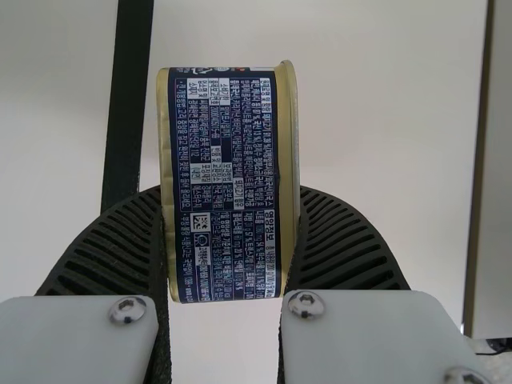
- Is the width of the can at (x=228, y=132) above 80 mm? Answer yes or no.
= No
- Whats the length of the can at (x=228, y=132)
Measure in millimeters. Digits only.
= 77
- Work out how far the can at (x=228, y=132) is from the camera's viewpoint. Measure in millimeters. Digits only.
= 101
